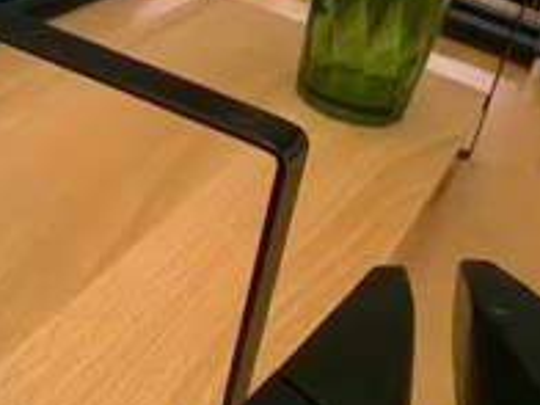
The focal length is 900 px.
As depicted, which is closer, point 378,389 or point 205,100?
point 378,389

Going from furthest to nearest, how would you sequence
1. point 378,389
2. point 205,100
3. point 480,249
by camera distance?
point 480,249 → point 205,100 → point 378,389

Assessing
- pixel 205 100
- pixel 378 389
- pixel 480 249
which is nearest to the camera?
pixel 378 389

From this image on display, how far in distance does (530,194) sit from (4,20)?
0.442m

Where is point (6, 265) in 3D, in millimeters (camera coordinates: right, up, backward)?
(-92, -22, -326)

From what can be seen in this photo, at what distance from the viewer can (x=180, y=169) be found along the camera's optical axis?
0.407 m

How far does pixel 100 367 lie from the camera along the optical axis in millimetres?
294

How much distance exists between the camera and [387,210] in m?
0.412

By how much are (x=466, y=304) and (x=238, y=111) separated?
0.224ft

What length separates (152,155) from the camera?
1.350 feet

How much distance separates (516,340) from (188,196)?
31.5cm

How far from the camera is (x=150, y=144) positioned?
1.381 feet

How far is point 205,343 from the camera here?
0.314 metres

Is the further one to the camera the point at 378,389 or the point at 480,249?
the point at 480,249

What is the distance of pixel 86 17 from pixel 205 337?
12.08 inches

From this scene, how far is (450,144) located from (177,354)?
9.34 inches

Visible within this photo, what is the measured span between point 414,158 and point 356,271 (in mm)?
115

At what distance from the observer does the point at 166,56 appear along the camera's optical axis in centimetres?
50.6

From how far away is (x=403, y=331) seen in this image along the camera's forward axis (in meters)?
0.082

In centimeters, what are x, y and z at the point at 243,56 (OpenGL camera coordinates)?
(-1.4, 8.6, -52.5)

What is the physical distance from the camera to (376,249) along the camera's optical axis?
15.09 inches

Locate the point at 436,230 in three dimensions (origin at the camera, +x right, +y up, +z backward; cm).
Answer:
(9.3, -1.5, -48.8)
